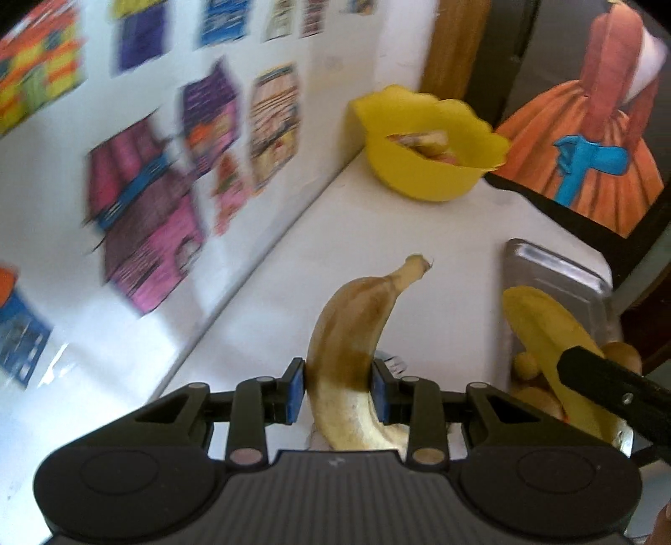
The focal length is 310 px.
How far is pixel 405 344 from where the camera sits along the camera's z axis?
0.276m

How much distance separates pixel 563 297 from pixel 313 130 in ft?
1.236

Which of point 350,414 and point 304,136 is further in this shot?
point 304,136

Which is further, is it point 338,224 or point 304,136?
point 338,224

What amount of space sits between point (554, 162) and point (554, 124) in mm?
108

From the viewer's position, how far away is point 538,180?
2.203ft

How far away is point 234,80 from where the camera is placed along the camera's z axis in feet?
0.517

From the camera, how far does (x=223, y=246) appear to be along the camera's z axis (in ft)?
0.736

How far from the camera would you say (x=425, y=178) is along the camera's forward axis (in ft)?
1.157

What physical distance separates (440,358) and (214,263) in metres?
0.211

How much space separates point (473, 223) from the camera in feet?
1.325

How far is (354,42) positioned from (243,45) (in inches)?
8.40

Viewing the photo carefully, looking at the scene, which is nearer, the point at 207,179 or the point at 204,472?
the point at 204,472

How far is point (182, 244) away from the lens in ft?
0.593

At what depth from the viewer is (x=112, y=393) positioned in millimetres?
147

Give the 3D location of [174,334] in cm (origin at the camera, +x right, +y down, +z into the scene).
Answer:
(-11.7, 3.1, 19.9)

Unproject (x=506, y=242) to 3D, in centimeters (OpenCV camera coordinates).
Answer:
(22.8, -6.4, 37.3)
